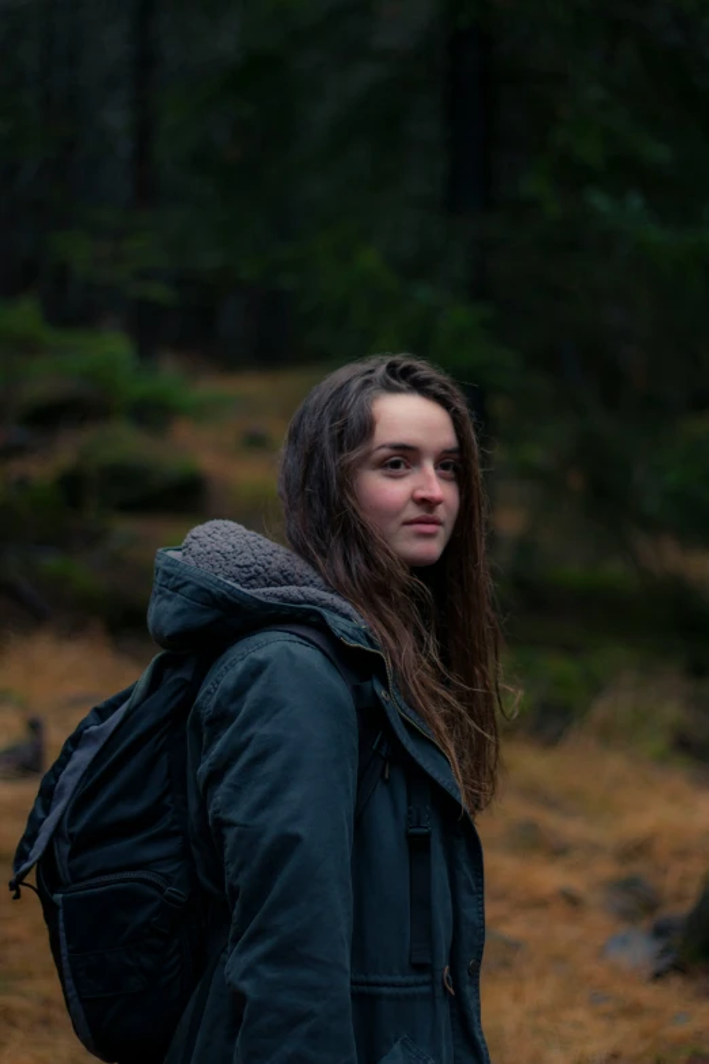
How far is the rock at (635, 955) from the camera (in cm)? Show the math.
Opposite edges: (604, 952), (660, 952)
True size ≈ 26.0 cm
Size in pixels = 660 - 604 = 56 px
Focal length ≈ 1120 px
Distance from the camera = focal length × true size / size in pixels = 1120 × 26.0 / 56 = 520.0 cm
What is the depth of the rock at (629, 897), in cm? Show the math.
Opposite edges: (604, 898), (661, 898)
True size ≈ 29.8 cm
Size in pixels = 661 - 604 = 57 px
Distance from the camera = focal length × true size / size in pixels = 1120 × 29.8 / 57 = 585.5 cm
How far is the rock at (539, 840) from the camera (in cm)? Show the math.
Opposite edges: (508, 837), (570, 846)
True size ≈ 36.6 cm
Size in pixels = √((570 - 508)² + (846 - 837)²) = 63 px
Distance from the camera = focal length × true size / size in pixels = 1120 × 36.6 / 63 = 650.7 cm
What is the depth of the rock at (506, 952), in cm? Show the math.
Opposite edges: (494, 928), (494, 971)
True size ≈ 19.8 cm
Size in pixels = 971 - 928 = 43 px
Distance from the camera = focal length × true size / size in pixels = 1120 × 19.8 / 43 = 515.7 cm
